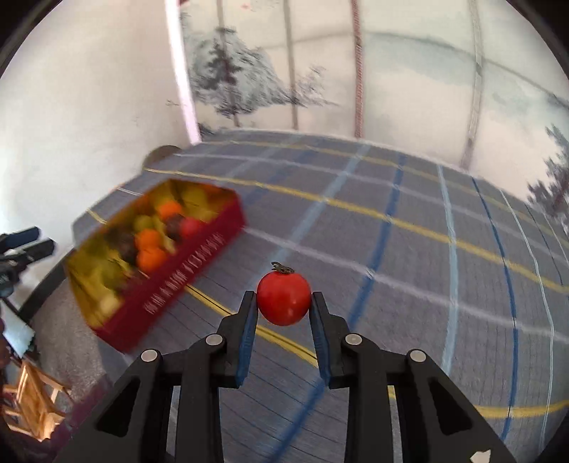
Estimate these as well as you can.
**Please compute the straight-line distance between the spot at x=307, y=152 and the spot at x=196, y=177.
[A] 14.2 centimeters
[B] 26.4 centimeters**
B

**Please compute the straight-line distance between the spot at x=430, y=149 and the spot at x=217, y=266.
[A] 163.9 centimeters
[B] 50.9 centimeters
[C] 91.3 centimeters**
C

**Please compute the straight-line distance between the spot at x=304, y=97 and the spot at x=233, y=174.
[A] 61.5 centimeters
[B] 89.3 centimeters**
B

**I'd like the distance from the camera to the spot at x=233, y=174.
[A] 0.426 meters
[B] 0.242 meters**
A

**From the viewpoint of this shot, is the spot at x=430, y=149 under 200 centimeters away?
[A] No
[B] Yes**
B

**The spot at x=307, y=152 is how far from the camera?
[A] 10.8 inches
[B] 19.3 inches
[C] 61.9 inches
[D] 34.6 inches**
B

